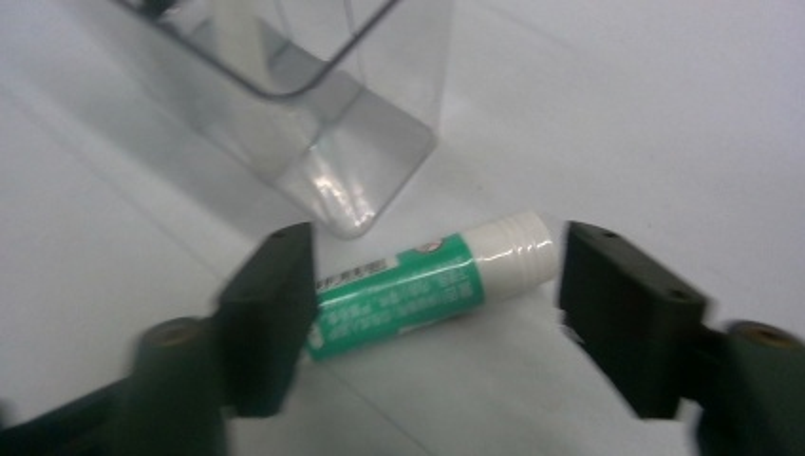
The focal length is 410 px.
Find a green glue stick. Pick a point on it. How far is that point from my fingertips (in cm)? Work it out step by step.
Where the fingertips would meet: pixel (434, 259), depth ≈ 11.2 cm
Green glue stick: pixel (418, 287), depth ≈ 12.8 cm
Ahead = object depth - fingertip depth = 12.8 - 11.2 = 1.6 cm
Right of the fingertips ≈ -0.3 cm
Down from the fingertips ≈ 1.0 cm
Total distance = sqrt(ahead^2 + right^2 + down^2) = sqrt(1.6^2 + (-0.3)^2 + 1.0^2) = 1.9 cm
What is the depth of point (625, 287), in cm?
7.6
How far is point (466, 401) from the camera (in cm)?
13.6
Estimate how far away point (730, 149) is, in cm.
16.4
